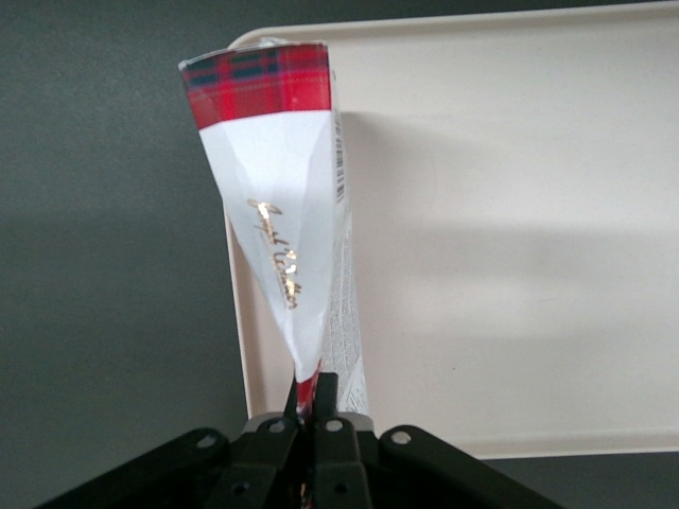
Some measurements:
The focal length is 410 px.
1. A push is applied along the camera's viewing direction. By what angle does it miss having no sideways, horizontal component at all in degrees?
11°
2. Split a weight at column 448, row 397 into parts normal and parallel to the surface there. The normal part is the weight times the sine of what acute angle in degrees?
90°
